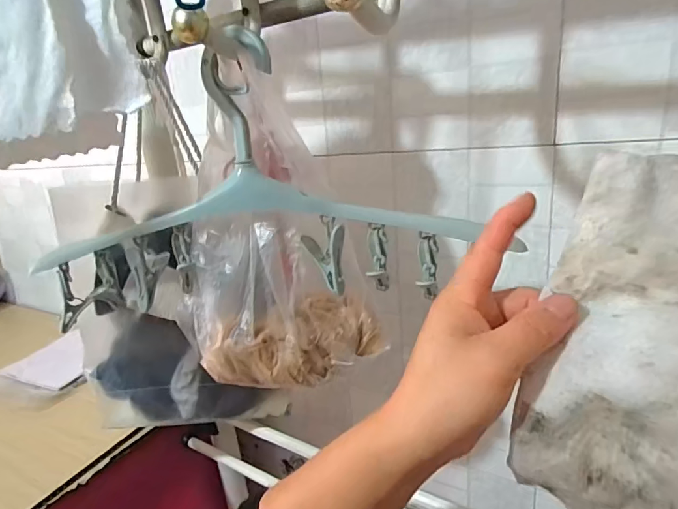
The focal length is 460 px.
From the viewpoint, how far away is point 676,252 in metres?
0.249

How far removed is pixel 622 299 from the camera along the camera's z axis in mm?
256

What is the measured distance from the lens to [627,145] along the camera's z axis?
1.286ft

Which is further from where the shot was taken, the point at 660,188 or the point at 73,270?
the point at 73,270

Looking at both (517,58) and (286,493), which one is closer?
(286,493)

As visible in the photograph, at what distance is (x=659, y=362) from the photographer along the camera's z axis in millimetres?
229

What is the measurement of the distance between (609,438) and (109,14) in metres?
0.376

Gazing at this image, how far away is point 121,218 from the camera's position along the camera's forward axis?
16.18 inches

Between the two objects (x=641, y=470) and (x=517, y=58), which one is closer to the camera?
(x=641, y=470)

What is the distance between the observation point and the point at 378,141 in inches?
19.10

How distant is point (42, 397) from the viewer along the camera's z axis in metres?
0.579

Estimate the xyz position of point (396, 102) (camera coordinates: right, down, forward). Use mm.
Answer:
(56, -151, 464)

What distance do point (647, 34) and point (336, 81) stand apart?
0.264 meters

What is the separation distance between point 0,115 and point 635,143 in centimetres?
48.0

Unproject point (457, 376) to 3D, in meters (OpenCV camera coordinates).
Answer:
(0.059, 0.061, 0.235)

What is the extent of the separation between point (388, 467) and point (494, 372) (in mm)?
79

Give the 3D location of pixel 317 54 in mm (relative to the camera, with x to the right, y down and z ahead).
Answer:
(-24, -212, 487)

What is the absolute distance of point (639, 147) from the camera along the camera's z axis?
38.9 cm

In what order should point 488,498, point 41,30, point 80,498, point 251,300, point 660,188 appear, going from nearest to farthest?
point 660,188 < point 41,30 < point 251,300 < point 80,498 < point 488,498

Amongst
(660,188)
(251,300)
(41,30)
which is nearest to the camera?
(660,188)

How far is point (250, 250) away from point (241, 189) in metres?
0.050

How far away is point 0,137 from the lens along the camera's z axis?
1.001 feet

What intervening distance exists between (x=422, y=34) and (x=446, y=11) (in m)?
0.027
